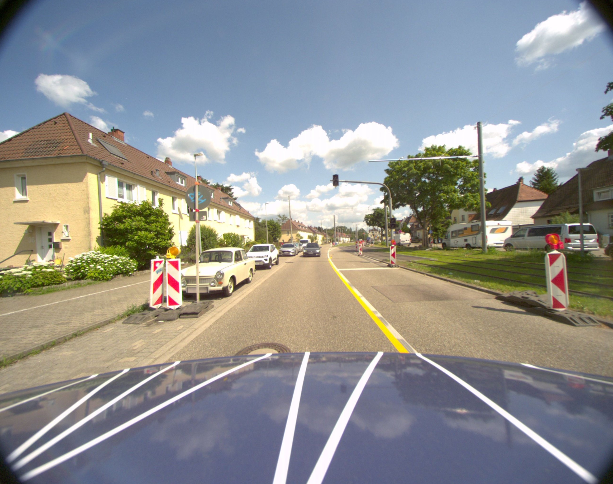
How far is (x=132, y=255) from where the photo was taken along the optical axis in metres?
11.7

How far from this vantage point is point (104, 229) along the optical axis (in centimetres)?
1174

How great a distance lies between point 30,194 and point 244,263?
1330cm

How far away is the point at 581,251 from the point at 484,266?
14.3 ft

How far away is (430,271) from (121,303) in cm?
1210

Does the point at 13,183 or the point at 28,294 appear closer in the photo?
the point at 28,294

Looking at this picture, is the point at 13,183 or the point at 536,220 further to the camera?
the point at 536,220

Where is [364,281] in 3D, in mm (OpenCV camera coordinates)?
(2373, 1637, 8869)

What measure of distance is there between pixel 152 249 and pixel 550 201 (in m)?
43.2

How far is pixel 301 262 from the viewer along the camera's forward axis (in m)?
17.4

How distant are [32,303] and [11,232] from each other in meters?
9.56

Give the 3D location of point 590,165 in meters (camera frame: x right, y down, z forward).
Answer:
(33.78, -9.07, 25.64)

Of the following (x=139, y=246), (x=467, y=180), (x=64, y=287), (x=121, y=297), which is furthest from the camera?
(x=467, y=180)

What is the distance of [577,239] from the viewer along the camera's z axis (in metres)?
12.7

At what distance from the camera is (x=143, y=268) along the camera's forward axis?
12.7 m

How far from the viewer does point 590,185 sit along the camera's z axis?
78.9ft

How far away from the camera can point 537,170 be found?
142 feet

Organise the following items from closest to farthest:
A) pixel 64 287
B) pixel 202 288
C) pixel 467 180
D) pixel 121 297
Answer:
pixel 202 288 → pixel 121 297 → pixel 64 287 → pixel 467 180

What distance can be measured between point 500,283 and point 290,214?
41915 millimetres

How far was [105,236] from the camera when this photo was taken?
12.2 m

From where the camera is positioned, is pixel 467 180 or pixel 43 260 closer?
pixel 43 260

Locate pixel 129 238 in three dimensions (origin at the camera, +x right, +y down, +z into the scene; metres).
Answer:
(-9.20, -0.17, 11.29)

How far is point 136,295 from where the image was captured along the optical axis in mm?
7040
